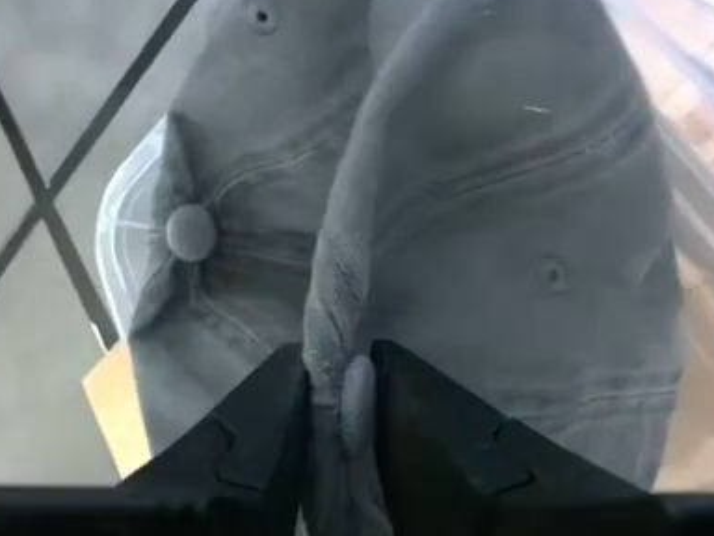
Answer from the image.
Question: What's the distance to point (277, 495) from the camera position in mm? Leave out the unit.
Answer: 65

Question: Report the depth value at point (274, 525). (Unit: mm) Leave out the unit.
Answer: 63

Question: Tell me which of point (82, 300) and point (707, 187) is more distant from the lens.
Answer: point (82, 300)

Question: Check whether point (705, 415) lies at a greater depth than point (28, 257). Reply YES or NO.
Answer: NO

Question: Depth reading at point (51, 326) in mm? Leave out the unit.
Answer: 1664

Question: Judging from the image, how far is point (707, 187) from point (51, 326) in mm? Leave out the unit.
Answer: 1752

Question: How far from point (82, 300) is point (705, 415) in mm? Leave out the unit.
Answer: 1632

